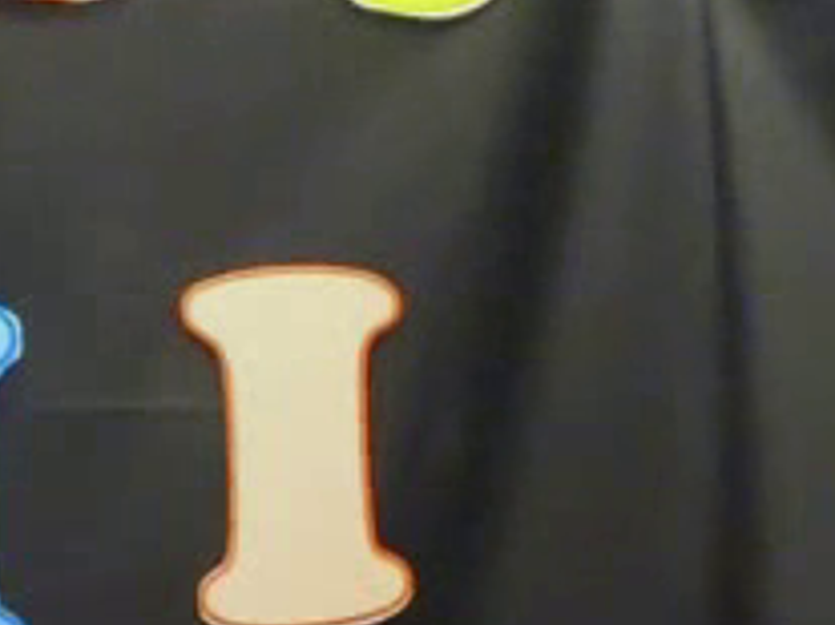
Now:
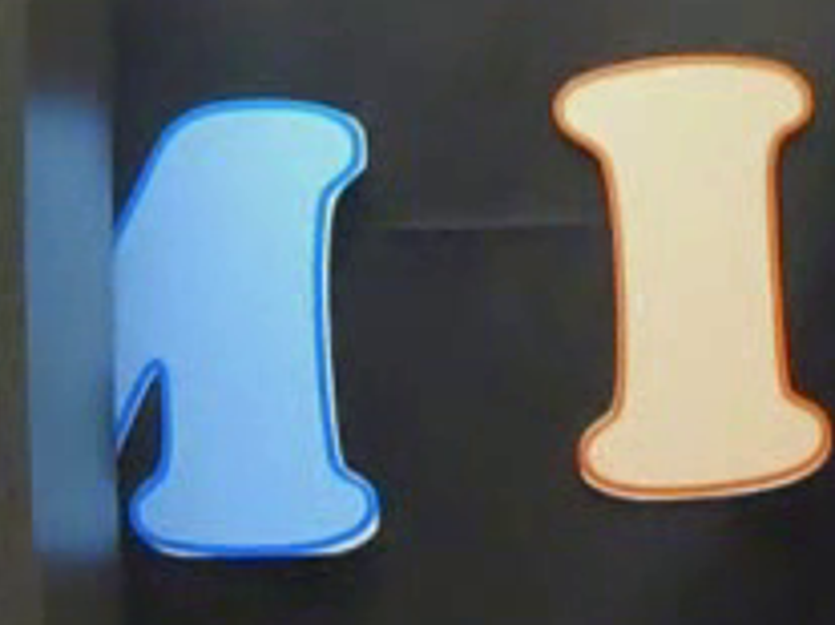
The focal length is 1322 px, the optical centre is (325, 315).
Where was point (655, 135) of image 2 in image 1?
[266, 331]
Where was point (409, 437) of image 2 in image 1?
[53, 583]
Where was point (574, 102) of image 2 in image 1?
[198, 303]
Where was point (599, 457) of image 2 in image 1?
[214, 601]
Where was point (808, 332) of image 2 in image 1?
[393, 499]
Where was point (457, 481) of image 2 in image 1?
[94, 620]
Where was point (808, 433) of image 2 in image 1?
[393, 581]
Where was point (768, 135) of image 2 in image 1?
[362, 333]
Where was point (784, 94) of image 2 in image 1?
[377, 299]
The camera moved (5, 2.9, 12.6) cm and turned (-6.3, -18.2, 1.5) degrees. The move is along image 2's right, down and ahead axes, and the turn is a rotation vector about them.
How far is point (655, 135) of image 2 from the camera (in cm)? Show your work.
In image 1: (266, 331)
Lens distortion: too large to triangulate
Depth by eye ≈ 71.8 cm
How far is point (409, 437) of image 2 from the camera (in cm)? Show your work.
In image 1: (53, 583)
Lens distortion: too large to triangulate
Depth by eye ≈ 71.7 cm
